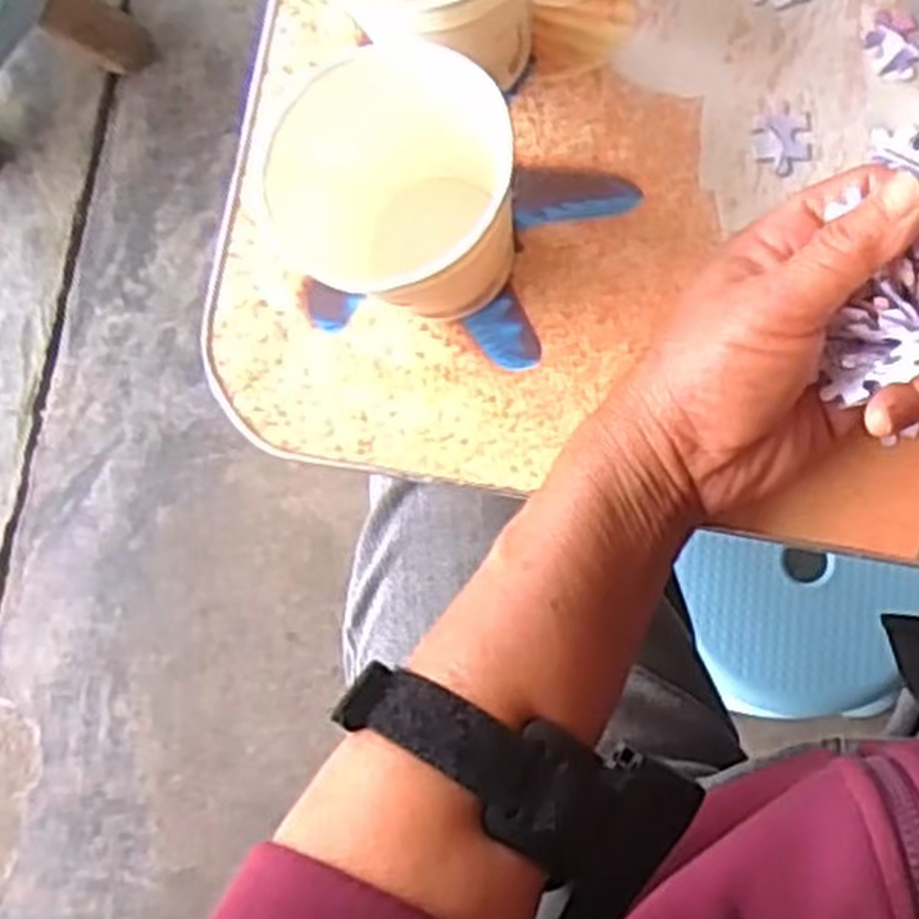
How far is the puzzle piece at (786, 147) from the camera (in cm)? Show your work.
Endpoints: (782, 108), (782, 179)
True size: about 2.6 cm
Apparent size = 179 - 108 = 71 px
Focal length: about 1100 px
Depth = focal length * true size / apparent size = 1100 * 2.6 / 71 = 40.3 cm
